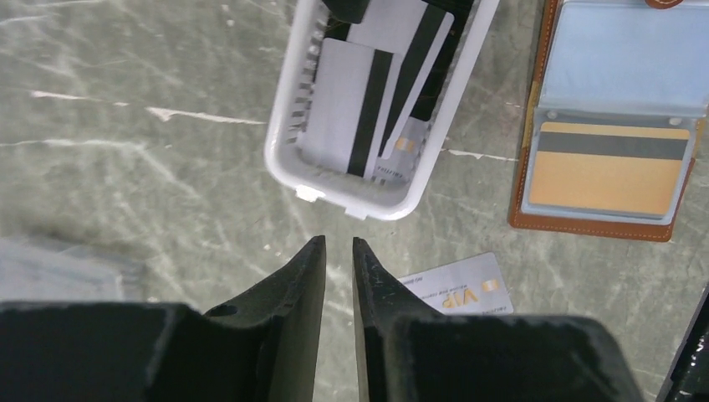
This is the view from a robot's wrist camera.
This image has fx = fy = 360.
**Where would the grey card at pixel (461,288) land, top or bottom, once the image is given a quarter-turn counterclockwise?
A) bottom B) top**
B) top

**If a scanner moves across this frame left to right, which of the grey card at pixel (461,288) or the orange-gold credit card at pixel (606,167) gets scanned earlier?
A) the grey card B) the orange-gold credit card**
A) the grey card

